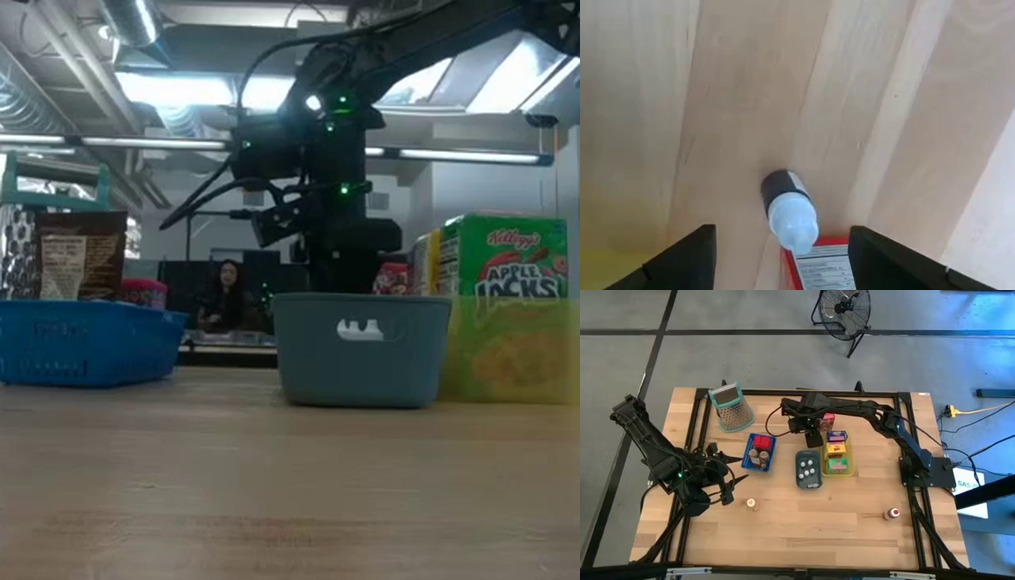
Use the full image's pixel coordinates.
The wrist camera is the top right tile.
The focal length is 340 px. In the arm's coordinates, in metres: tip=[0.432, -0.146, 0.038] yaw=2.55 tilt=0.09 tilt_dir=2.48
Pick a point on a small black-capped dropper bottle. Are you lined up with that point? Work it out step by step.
Small black-capped dropper bottle: pixel (789, 210)
Spot straight below the gripper: (783, 227)
Error right in the picture: about 0.003 m
Error up in the picture: about 0.004 m
Picture right, in the arm's axes = (cos(yaw), sin(yaw)) = (cos(2.55), sin(2.55)) = (-0.830, 0.558)
Picture up, in the arm's axes = (-sin(yaw), cos(yaw)) = (-0.558, -0.830)
Move = error right * picture right + error up * picture up = 0.003 * (-0.830, 0.558) + 0.004 * (-0.558, -0.830) = (-0.005, -0.002) m
Target = tip + move = (0.432, -0.146) + (-0.005, -0.002) = (0.427, -0.148) m
Length of the move = sqrt((-0.005)^2 + (-0.002)^2) = 0.005 m
Lined up (within 0.02 m)? 0.005 < 0.02, so yes
